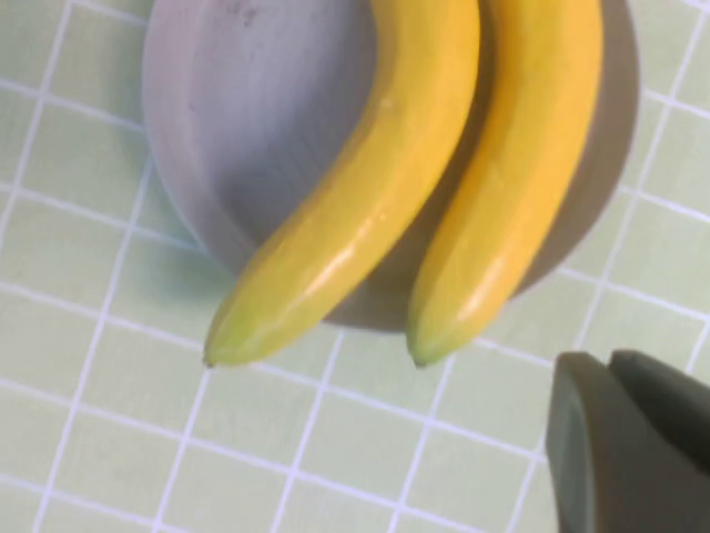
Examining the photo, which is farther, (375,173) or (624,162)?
(624,162)

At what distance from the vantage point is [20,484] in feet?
0.951

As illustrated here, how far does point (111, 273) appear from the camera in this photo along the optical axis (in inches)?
11.33

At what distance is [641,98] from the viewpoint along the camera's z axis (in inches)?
10.88

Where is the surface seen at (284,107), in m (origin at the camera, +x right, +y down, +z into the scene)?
(-0.029, -0.074, 0.285)

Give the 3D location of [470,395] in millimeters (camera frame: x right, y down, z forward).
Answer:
(52, 50, 295)

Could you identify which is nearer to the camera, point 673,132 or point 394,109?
point 394,109

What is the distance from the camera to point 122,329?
0.947 feet

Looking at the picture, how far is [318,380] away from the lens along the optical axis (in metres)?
0.292

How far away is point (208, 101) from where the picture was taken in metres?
0.283

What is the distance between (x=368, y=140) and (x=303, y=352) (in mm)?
99

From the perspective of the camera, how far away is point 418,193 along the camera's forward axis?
245 mm

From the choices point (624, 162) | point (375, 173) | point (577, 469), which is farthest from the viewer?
point (624, 162)

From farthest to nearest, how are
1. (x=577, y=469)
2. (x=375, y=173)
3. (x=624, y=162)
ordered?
(x=624, y=162), (x=375, y=173), (x=577, y=469)

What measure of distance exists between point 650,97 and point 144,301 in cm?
23.5

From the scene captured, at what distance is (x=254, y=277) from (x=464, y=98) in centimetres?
10.0

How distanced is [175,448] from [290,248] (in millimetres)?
112

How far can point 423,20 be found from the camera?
241mm

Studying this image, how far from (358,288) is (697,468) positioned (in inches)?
8.34

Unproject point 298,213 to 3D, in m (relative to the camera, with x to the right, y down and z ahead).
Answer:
(-0.020, -0.025, 0.248)

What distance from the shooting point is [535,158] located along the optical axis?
0.241 meters

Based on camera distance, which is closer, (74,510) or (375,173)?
(375,173)

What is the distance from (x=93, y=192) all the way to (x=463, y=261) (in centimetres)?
15.8
